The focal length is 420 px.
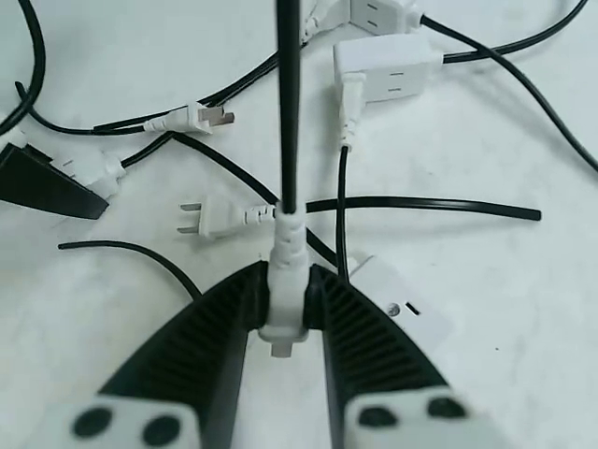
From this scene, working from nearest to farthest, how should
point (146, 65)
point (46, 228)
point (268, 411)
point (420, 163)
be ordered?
point (268, 411) → point (420, 163) → point (46, 228) → point (146, 65)

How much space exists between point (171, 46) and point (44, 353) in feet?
0.691

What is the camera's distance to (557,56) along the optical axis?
0.230 m

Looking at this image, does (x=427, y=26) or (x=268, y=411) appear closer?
(x=268, y=411)

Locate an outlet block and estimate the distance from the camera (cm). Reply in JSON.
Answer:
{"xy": [404, 301], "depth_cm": 17.5}

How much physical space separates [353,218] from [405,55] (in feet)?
0.279

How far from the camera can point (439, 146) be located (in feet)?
0.728

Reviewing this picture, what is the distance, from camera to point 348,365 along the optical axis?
91mm

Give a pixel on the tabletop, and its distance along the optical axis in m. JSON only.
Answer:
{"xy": [523, 327], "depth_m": 0.182}

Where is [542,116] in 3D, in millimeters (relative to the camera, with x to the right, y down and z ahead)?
(127, -52, 218)

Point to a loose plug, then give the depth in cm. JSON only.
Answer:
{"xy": [220, 218], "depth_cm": 21.7}

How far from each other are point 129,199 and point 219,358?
0.183 metres

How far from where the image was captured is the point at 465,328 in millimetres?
187

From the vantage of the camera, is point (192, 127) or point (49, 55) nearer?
point (192, 127)

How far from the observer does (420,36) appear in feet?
0.708

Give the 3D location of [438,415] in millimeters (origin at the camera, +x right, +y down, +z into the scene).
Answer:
(25, 34, 74)

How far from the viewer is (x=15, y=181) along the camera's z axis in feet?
0.610

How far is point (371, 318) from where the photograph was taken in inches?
4.22

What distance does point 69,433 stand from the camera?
0.226 feet

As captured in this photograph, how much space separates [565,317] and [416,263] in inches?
2.53

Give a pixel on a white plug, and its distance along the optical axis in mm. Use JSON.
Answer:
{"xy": [287, 245], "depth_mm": 113}
